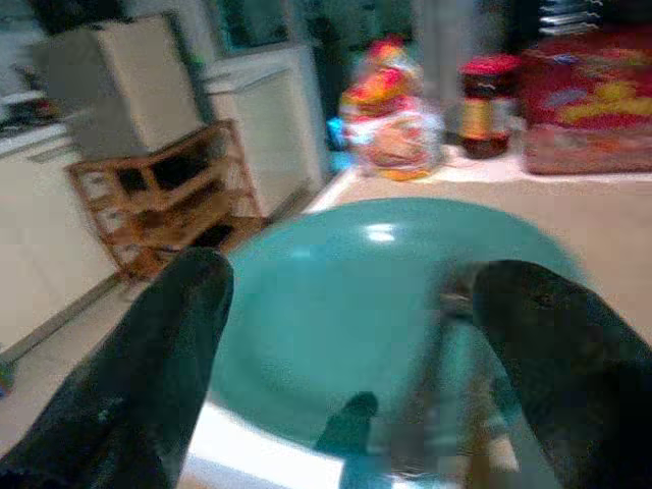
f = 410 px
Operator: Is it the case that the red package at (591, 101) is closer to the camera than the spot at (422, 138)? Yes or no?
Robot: yes
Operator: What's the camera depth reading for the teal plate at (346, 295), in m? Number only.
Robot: 0.288
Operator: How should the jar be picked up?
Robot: Grip its sides firmly, keeping it upright.
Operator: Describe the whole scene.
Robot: A round teal plate sits on a light surface between two dark gripper fingers, with a blurry utensil-like object near the right one. Behind it are a red-lidded jar, a colorful package and a red box or bag. To the left, a wooden rack with a large boxy object on top stands by white cabinets on a tiled floor.
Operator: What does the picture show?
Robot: A blurry wrist-camera view of a teal plate between dark gripper fingers, with food packages and a kitchen-like room behind.
